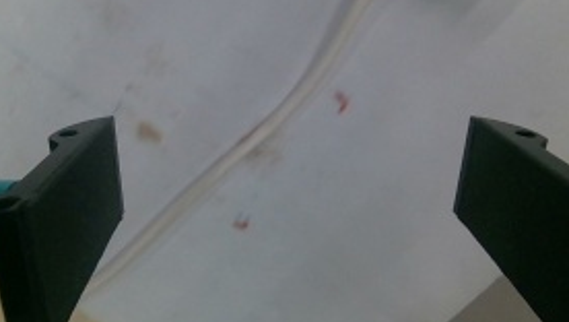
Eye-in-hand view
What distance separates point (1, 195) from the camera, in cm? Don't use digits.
Seven centimetres
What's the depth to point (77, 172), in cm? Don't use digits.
Eight centimetres
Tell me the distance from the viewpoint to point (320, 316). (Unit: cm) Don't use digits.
Thirty centimetres
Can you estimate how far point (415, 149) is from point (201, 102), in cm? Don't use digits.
Twelve centimetres
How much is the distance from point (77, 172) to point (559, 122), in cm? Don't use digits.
Twenty-five centimetres
